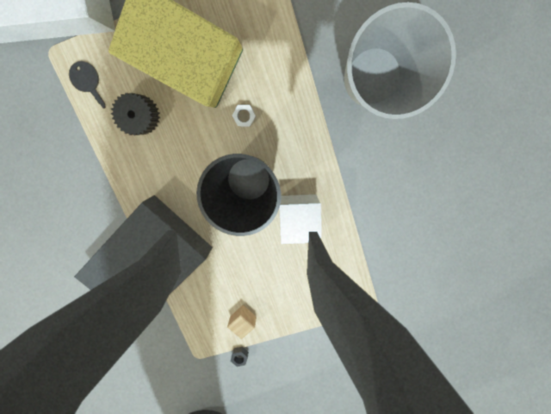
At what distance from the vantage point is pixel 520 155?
0.314m

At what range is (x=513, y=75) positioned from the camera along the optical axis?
295 millimetres

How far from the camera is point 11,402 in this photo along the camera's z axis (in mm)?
64

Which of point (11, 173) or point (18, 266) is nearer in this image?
point (11, 173)

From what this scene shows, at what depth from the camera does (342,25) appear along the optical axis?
28.7 centimetres

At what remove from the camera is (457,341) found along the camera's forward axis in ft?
1.225

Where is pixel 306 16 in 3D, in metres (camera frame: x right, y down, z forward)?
(0.029, -0.174, 0.286)

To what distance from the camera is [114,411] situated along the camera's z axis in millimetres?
415

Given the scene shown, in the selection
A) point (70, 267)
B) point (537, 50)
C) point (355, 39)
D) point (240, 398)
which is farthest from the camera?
point (240, 398)

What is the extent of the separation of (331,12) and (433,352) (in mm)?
391

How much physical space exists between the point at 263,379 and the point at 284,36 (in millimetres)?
390

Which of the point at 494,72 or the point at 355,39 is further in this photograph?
the point at 494,72

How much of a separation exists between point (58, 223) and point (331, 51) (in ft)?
1.116

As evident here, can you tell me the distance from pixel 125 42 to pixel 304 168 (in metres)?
0.192

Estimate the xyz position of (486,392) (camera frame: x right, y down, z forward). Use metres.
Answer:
(0.265, 0.233, 0.392)

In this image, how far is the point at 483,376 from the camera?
0.386 metres

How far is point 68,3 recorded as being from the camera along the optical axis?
24.7cm
